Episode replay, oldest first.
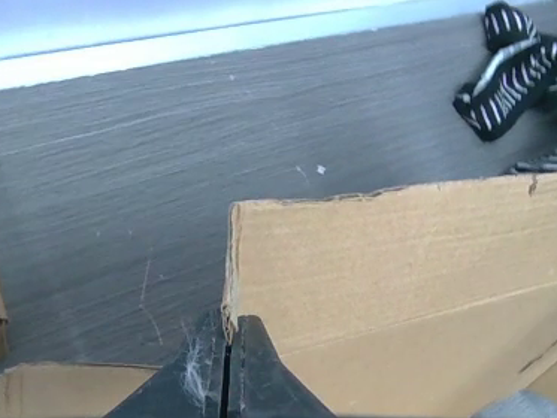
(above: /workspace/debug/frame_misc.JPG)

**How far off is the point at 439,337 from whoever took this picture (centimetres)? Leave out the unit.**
27.4

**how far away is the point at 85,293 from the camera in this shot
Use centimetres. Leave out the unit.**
35.3

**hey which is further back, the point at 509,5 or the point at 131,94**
point at 509,5

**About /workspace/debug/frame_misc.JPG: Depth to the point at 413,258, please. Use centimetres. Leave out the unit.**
22.0

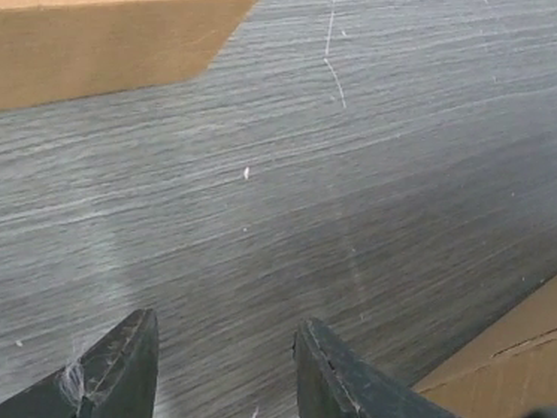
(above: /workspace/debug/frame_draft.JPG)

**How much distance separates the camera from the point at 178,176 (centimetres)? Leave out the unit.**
26.5

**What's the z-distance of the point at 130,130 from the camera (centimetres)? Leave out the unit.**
25.5

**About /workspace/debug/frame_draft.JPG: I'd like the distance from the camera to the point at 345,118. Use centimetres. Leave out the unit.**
33.3

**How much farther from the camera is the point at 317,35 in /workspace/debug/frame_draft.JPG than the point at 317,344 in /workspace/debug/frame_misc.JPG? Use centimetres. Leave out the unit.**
11.3

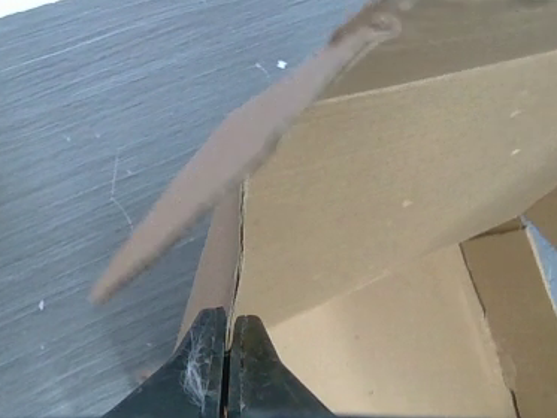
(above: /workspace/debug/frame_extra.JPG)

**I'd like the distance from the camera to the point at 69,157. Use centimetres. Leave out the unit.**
40.7

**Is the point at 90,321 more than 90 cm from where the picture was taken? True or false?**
False

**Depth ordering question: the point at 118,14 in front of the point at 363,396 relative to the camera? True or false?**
False

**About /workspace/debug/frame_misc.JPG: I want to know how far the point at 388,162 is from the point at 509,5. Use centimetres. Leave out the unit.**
21.6

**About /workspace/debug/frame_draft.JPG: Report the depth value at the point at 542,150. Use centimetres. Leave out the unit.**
44.4

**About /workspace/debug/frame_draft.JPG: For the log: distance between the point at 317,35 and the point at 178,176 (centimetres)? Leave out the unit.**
12.3

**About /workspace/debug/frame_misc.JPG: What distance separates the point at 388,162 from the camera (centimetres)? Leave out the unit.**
49.0

